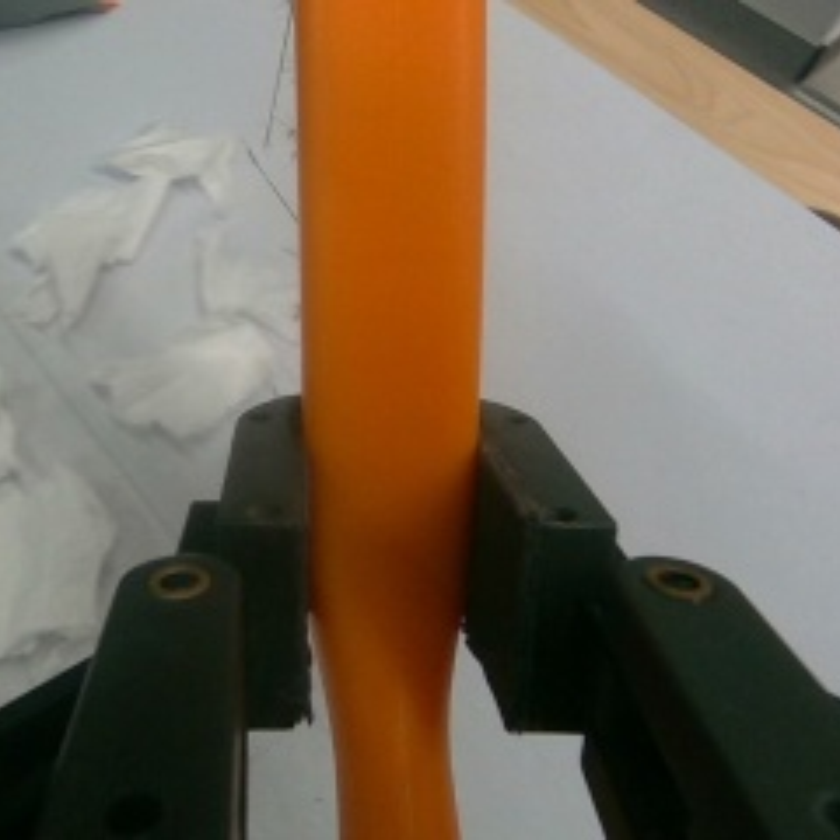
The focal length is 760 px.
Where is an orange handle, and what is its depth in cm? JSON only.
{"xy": [390, 50], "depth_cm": 7.9}
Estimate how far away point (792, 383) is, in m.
0.276
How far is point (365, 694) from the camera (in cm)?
9.4
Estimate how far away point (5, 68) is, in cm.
33.1
